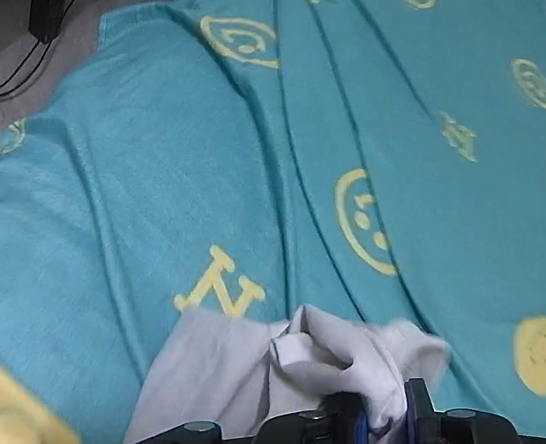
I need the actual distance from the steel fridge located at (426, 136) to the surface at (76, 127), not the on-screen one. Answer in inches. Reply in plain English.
I can't tell, because I don't see any steel fridge.
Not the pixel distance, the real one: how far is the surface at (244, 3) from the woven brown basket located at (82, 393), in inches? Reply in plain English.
I don't see a woven brown basket.
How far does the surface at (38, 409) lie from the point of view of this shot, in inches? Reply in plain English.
Looks like 8.5 inches.
